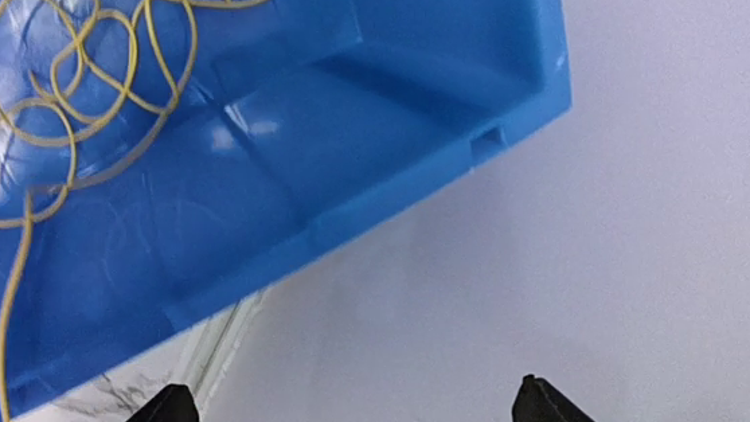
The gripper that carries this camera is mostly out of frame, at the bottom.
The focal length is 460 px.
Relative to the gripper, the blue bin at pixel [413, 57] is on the right.
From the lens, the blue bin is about 17.0 centimetres away.
